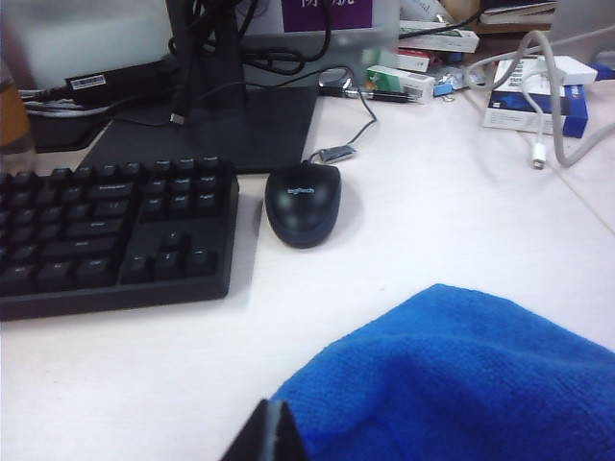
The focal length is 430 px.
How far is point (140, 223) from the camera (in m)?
0.32
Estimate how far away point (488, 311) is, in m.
0.23
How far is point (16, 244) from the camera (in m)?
0.30
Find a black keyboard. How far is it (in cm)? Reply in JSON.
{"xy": [106, 237], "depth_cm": 29.9}
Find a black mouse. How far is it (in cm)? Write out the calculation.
Position in the image: (302, 192)
Edge pixels: (265, 204), (338, 204)
Apparent size = 338 - 265 = 73 px
Actual size ≈ 5.6 cm
Distance = focal length · actual size / apparent size = 430 · 5.6 / 73 = 33.0 cm
